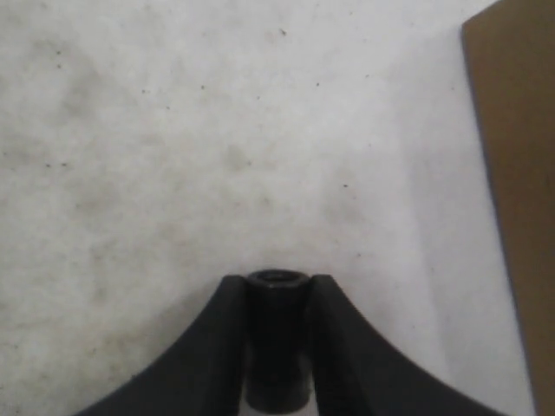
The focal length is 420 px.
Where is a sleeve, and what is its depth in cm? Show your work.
Position in the image: (277, 342)
Endpoints: (249, 341), (306, 341)
Size in the image = 306 − 249 = 57 px
True size ≈ 1.4 cm
Distance = focal length × true size ÷ size in the image = 420 × 1.4 ÷ 57 = 10.3 cm
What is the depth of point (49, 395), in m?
0.109
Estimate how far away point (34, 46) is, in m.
0.106
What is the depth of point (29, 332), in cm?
10.8
